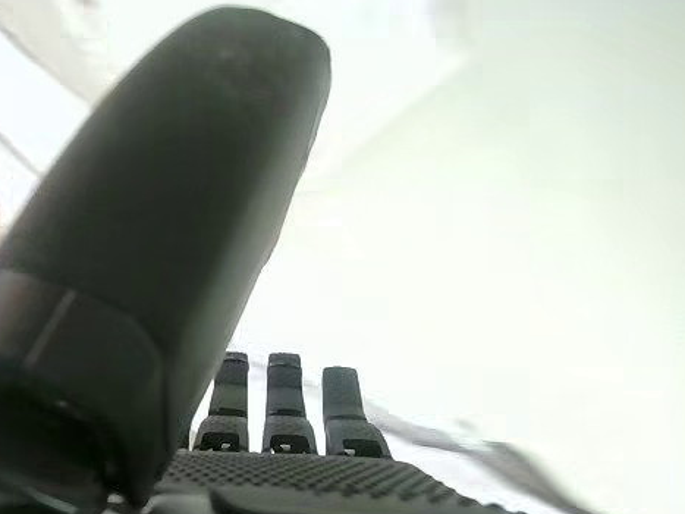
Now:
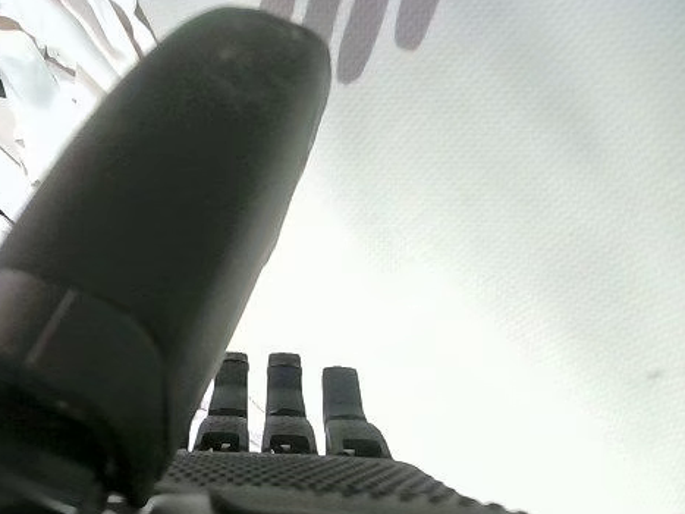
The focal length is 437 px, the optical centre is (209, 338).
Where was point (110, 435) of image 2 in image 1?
on the gripper
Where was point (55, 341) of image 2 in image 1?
on the gripper
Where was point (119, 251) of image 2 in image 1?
on the gripper
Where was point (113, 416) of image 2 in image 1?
on the gripper
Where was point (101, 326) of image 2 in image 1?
on the gripper
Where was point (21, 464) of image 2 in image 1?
on the gripper
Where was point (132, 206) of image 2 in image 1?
on the gripper
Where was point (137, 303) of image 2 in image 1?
on the gripper
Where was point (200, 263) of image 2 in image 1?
on the gripper
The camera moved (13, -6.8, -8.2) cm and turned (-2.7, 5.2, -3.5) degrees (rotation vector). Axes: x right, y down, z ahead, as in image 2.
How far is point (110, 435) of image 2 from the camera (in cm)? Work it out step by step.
Match in image 1: it moves with the camera, so can't triangulate
Estimated depth: about 5.3 cm
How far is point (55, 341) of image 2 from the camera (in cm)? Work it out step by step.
Match in image 1: it moves with the camera, so can't triangulate
Estimated depth: about 5.1 cm
